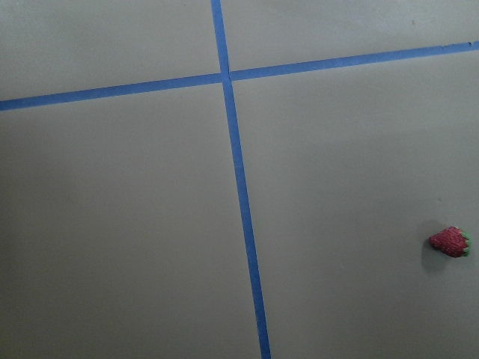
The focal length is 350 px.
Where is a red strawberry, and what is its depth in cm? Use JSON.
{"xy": [451, 241], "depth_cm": 34.4}
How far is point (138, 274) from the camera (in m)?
0.354
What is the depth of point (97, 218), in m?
0.352
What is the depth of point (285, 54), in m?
0.362
